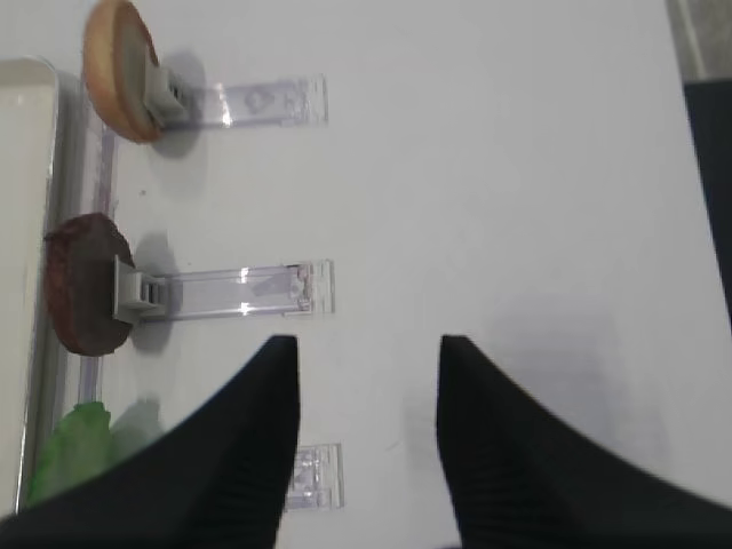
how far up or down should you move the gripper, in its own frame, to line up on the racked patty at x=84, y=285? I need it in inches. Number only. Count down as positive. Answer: 2.7
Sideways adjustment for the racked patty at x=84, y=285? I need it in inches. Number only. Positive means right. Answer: -6.5
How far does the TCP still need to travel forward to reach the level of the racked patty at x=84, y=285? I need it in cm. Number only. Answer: 19.5
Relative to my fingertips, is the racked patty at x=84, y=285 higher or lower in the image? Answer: higher
